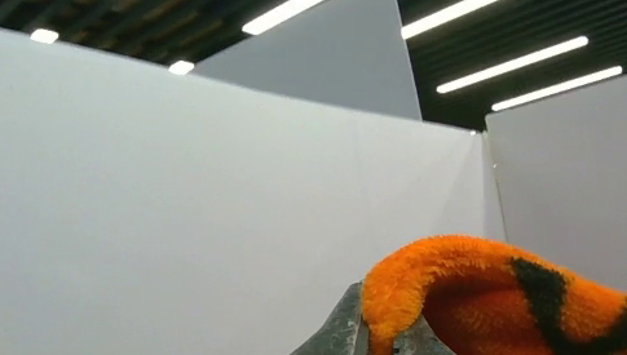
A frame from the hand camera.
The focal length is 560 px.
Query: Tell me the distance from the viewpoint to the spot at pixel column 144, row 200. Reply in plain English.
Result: Along the camera's viewing axis, the spot at pixel column 144, row 200 is 38.3 centimetres out.
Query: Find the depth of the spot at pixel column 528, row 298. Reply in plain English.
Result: Relative to the camera, the spot at pixel column 528, row 298 sits at a depth of 12.5 centimetres.
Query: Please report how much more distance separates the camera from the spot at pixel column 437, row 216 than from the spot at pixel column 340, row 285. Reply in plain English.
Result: The spot at pixel column 437, row 216 is farther from the camera than the spot at pixel column 340, row 285 by 14.6 centimetres.
